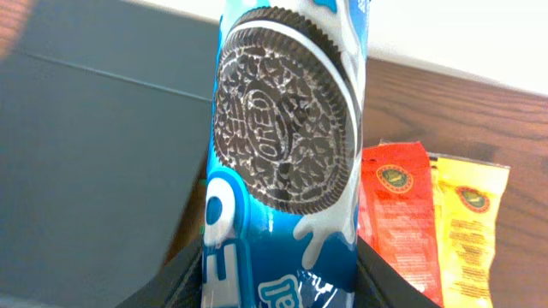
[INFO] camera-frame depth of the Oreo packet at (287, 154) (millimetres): 67
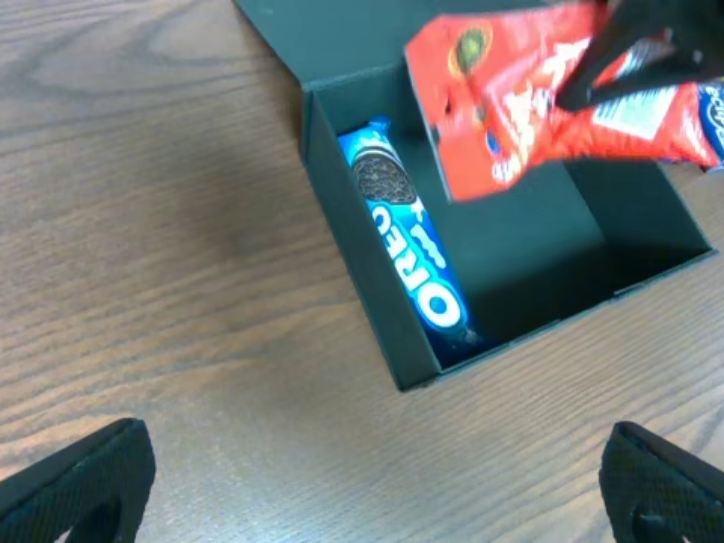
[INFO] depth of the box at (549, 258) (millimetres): 363
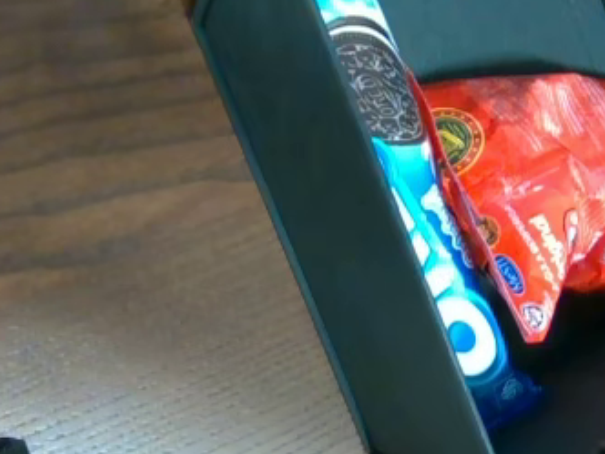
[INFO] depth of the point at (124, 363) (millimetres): 201
